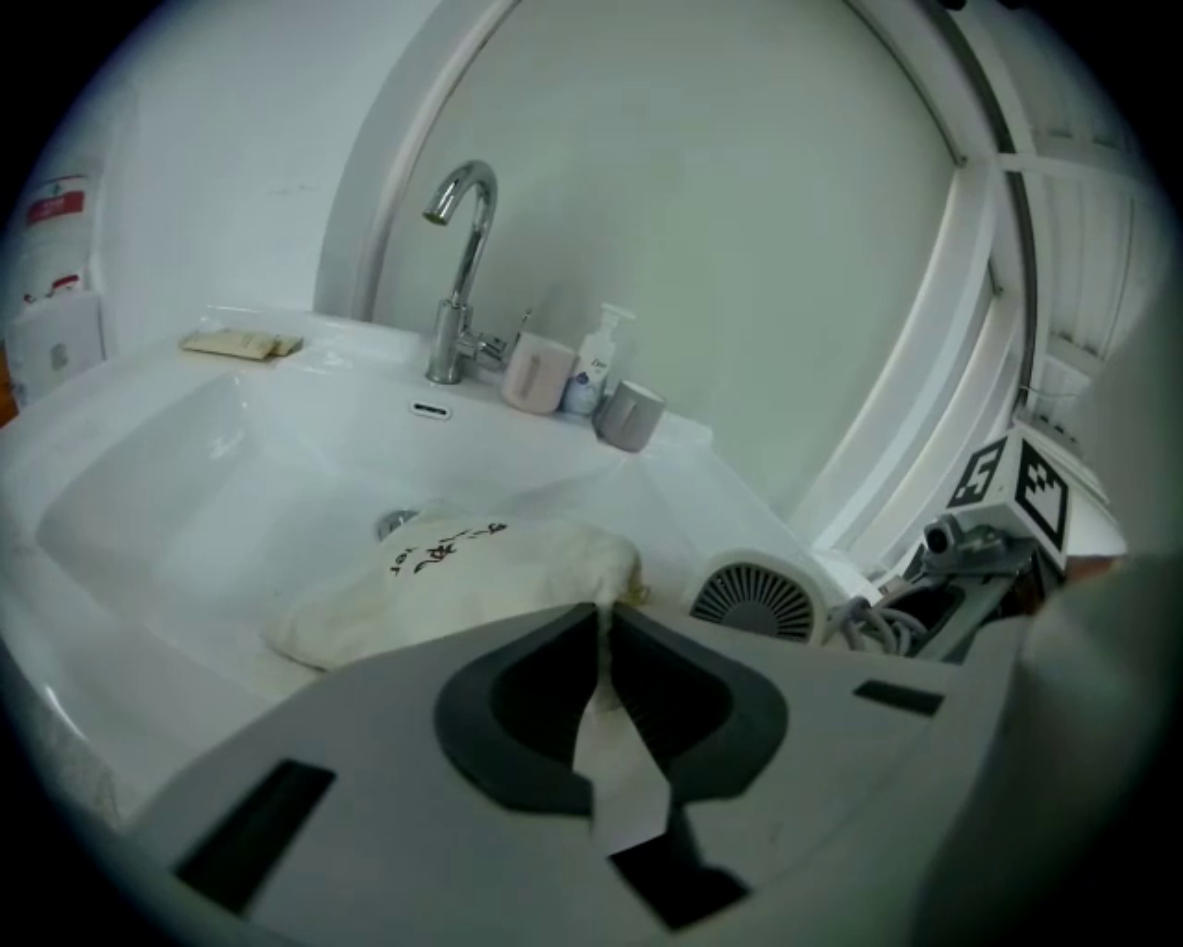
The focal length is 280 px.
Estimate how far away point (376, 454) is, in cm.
32.0
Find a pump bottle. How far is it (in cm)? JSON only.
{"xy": [592, 357], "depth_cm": 38.1}
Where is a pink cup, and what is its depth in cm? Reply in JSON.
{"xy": [538, 372], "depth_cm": 34.1}
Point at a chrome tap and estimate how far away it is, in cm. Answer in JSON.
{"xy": [450, 341], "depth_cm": 32.2}
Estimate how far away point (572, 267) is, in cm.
46.9
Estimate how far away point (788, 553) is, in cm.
33.5
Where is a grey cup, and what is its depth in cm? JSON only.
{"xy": [629, 417], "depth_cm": 40.3}
